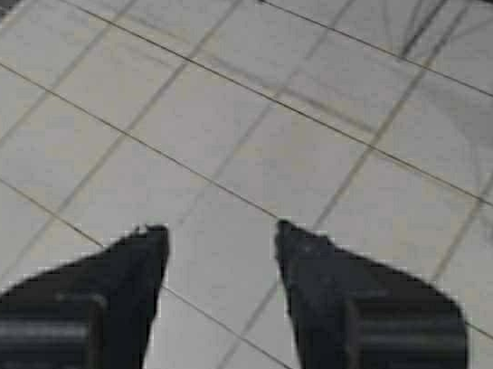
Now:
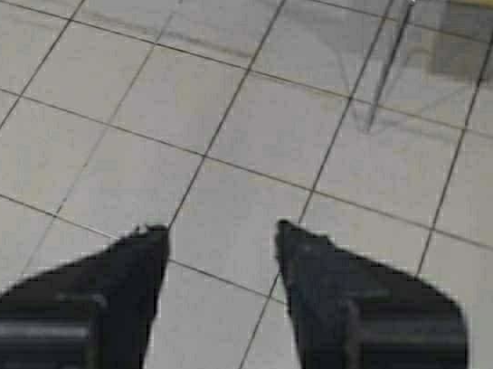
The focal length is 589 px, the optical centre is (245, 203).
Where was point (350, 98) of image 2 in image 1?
[480, 199]
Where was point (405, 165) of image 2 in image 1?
out of view
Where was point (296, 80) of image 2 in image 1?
[422, 167]
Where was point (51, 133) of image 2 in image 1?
[152, 178]
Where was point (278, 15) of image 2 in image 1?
[413, 90]
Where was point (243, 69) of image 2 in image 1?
[366, 145]
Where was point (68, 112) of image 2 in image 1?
[173, 158]
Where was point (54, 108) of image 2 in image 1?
[159, 152]
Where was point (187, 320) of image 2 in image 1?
out of view
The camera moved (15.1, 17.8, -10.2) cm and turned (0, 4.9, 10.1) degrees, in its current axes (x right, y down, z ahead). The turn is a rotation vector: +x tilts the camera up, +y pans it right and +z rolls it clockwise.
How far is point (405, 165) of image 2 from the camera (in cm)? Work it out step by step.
In image 1: out of view, so can't triangulate
Depth ≈ 143.5 cm
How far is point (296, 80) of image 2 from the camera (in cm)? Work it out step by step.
In image 1: (422, 167)
Lens distortion: small
Corrected for the turn = (422, 167) rotated by (0, -4.9, -10.1) degrees = (360, 142)
Parallax in x = 360 − 296 = 64 px
Pixels from centre = 360 − 245 = 115 px
Depth = (focal length × move right − pixels from centre × move ahead) ÷ parallax = (589 × 15.1 − 115 × (-10.2)) ÷ 64 = (8893.9 − (-1173)) ÷ 64 = 10066.9 ÷ 64 = 157.3 cm
